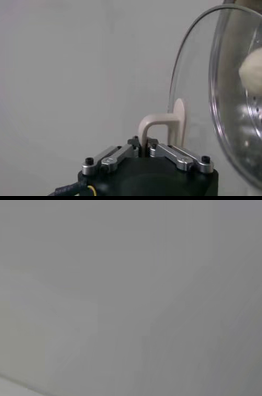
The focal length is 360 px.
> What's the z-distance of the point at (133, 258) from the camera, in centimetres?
55.8 cm
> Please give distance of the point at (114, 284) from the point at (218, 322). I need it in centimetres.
16.6 cm
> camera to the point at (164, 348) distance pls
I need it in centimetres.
56.7 cm
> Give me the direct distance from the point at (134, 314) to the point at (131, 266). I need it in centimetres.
7.4 cm
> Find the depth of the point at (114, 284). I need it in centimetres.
56.3 cm
